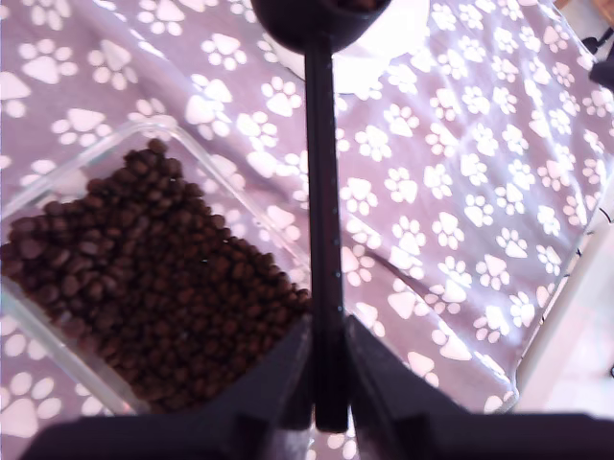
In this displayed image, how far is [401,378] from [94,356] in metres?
0.181

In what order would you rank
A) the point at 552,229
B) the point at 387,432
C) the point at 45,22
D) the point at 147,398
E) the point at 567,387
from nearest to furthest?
the point at 387,432 → the point at 147,398 → the point at 45,22 → the point at 567,387 → the point at 552,229

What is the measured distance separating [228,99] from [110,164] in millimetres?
122

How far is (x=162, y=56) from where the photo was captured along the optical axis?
0.296m

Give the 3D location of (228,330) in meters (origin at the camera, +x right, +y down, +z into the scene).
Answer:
(-0.048, 0.053, 0.245)

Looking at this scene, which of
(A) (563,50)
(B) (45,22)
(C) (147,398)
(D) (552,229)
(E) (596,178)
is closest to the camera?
(C) (147,398)

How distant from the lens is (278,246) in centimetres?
30.7

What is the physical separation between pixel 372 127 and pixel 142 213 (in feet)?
0.698

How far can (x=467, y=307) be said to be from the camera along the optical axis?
1.135 ft

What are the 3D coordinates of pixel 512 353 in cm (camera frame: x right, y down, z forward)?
(16.6, 9.8, 36.3)

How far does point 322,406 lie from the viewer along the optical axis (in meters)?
0.112

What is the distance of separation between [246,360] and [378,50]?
239 mm

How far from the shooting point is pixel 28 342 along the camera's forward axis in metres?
0.235

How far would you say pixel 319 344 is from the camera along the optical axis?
116mm

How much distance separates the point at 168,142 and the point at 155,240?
0.273 ft

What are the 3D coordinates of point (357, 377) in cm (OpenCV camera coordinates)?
(1.0, 3.3, 10.1)

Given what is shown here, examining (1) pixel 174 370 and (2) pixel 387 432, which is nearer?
(2) pixel 387 432

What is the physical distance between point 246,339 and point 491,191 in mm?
283

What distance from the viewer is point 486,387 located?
32.5 cm

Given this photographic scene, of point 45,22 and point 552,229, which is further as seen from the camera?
point 552,229

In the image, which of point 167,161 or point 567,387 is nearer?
point 167,161

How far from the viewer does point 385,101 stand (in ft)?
1.272

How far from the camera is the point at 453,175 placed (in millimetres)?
396
